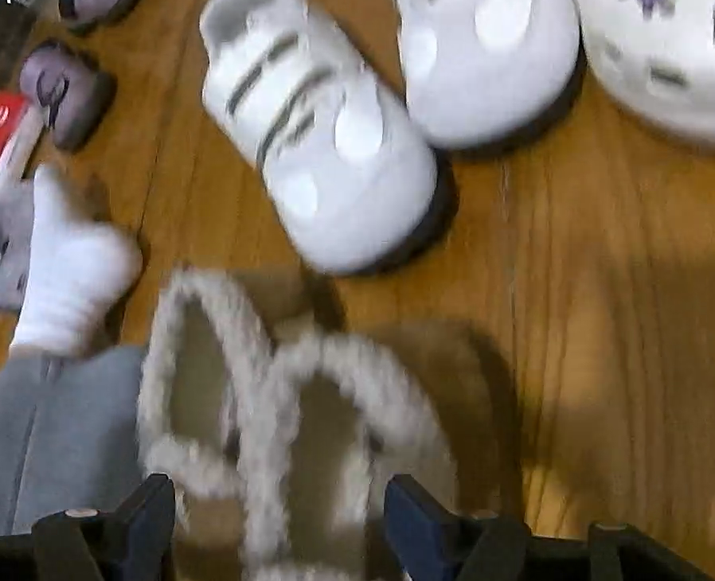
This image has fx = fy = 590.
- Judging by depth only, is pixel (497, 228) nearer to the viewer than pixel (107, 179)?
- Yes.
- the depth at pixel (668, 206)?
- 248 millimeters.
- If I drew a straight line from pixel (695, 466) to pixel (668, 206), how long would it be?
- 114 millimeters.
